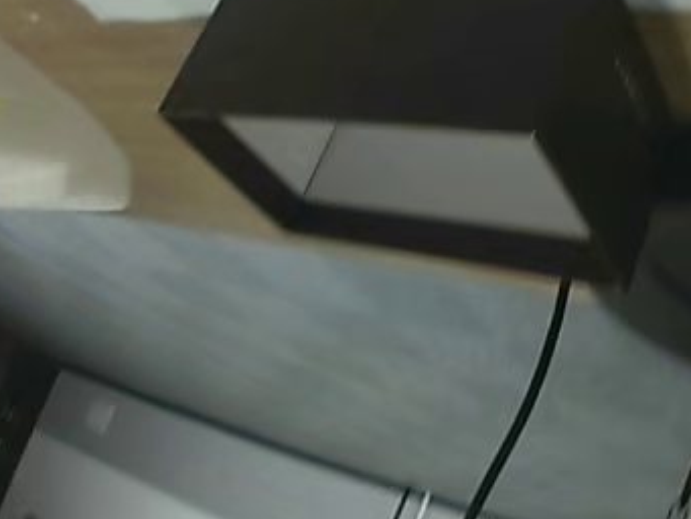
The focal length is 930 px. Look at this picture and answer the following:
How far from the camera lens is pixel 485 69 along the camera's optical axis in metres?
0.241

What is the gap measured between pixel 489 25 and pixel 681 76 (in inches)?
2.86

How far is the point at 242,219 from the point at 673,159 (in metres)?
0.353

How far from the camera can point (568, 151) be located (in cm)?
24.1

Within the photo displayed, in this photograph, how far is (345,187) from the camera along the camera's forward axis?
371mm

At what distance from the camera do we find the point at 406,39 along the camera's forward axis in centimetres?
26.4

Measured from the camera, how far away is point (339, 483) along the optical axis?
5.290 meters

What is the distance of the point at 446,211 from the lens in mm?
346

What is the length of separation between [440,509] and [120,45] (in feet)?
15.475

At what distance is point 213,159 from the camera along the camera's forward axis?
34.8 centimetres

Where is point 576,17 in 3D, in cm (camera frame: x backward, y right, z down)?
(-23.8, 6.1, -6.6)

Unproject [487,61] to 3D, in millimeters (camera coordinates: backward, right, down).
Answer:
(-242, 37, -53)

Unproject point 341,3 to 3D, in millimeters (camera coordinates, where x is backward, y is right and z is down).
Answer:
(-290, -2, -83)

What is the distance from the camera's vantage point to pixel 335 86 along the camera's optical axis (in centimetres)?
27.0

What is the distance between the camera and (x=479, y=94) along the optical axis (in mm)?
238
